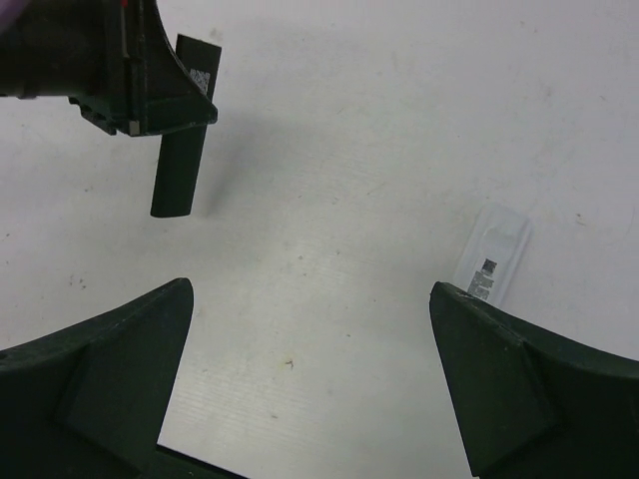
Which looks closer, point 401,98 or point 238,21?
point 401,98

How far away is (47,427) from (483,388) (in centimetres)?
9.7

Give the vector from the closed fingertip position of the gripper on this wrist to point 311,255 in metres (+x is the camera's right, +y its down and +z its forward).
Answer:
(-0.003, -0.001, 0.241)

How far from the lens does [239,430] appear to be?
358 mm

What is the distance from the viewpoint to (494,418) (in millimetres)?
95

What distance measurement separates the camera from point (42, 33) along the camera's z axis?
0.21m

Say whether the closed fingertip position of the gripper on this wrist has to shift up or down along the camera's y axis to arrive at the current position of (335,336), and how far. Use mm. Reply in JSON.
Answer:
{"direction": "down", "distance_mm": 74}

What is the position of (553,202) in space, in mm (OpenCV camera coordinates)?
(231, -35, 381)

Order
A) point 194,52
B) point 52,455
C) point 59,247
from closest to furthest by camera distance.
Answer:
point 52,455 < point 194,52 < point 59,247

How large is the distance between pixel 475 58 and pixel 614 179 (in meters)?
0.19

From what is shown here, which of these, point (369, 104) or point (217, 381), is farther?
point (369, 104)

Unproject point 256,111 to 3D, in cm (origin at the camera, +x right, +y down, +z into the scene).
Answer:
(-6.8, -14.0, 43.3)

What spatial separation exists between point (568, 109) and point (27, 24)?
0.46m

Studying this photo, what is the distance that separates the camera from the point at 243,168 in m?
0.42

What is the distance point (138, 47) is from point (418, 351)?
324mm

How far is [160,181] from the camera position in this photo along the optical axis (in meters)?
0.33

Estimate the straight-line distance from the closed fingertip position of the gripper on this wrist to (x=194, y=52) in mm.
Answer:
233

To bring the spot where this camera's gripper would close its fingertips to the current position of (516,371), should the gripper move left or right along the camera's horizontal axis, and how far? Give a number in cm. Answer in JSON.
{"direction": "right", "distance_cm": 4.6}

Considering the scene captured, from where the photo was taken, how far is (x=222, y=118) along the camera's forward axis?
435mm

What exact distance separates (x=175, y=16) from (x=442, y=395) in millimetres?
515

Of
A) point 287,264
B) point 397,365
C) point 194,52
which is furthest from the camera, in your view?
point 287,264

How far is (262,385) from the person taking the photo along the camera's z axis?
0.36 m

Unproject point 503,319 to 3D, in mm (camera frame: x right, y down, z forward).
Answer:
(48, 21, 101)

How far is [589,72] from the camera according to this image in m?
0.41

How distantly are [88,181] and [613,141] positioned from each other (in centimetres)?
55.3

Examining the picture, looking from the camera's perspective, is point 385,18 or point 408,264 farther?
point 385,18

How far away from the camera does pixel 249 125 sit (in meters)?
0.43
